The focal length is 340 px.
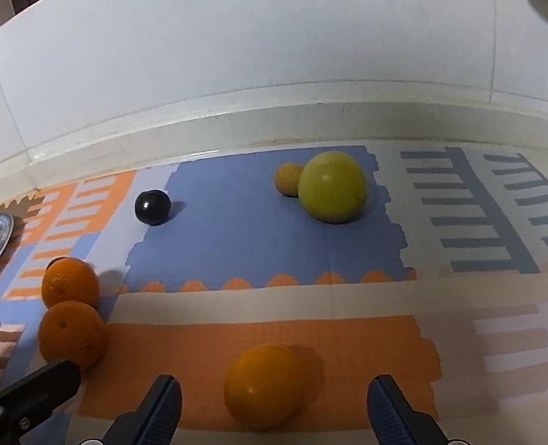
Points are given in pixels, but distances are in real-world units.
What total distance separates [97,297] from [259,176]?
172 millimetres

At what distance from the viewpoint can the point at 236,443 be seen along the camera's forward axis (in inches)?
4.87

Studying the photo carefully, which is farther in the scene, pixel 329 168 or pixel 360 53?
pixel 360 53

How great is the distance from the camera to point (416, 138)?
348 millimetres

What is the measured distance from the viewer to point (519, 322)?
15.1 cm

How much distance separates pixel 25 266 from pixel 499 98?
0.525 m

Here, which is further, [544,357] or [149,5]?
[149,5]

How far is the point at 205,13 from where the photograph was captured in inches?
11.81

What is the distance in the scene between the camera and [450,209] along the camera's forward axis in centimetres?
23.9

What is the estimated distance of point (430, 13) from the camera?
0.918ft

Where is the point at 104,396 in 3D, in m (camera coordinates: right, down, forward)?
(-0.091, 0.088, 0.148)

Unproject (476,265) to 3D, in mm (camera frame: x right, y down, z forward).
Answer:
(128, 22, 191)

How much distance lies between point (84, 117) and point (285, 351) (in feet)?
1.254

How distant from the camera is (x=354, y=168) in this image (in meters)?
0.224

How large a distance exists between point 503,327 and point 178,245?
22.0cm

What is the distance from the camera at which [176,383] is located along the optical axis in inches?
4.15

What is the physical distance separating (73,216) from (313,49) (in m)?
0.295

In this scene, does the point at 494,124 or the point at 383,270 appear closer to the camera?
the point at 383,270

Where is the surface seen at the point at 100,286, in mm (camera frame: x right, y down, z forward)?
(-125, 41, 221)

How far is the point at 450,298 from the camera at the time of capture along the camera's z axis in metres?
0.173

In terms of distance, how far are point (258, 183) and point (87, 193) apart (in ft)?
0.656

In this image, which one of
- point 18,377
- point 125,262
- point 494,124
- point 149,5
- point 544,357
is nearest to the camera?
point 544,357

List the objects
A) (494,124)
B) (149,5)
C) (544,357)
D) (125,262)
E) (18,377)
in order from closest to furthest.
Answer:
1. (544,357)
2. (18,377)
3. (125,262)
4. (149,5)
5. (494,124)
